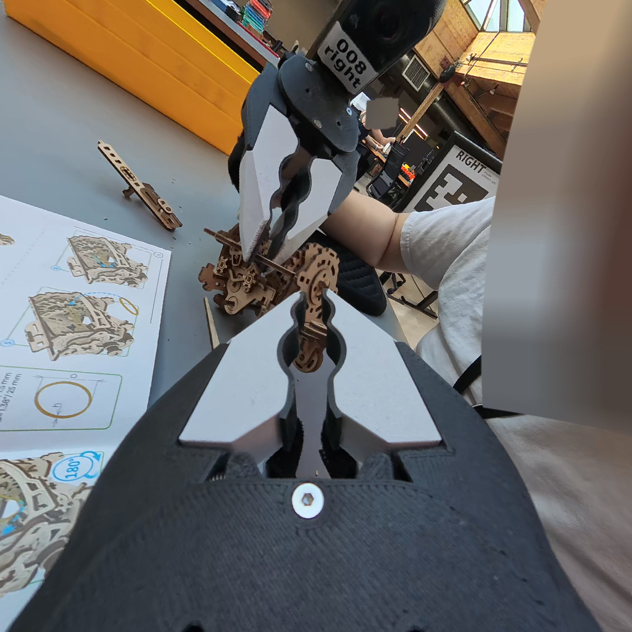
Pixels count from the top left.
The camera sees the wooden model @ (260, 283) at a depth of 0.172 metres.
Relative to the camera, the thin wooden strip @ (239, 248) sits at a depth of 0.167 metres.
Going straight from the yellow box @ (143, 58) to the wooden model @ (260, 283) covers 0.388 metres.
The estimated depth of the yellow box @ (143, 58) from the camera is 0.334 metres.
